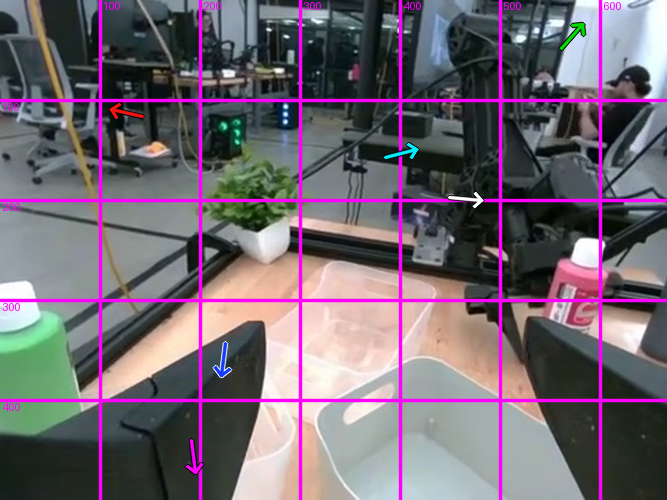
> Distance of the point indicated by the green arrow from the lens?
4589mm
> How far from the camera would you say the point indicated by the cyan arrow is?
1037mm
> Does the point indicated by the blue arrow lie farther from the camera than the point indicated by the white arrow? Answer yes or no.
No
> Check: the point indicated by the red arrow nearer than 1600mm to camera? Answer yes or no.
No
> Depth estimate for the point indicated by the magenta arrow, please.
71mm
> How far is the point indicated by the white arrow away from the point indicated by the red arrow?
3997mm
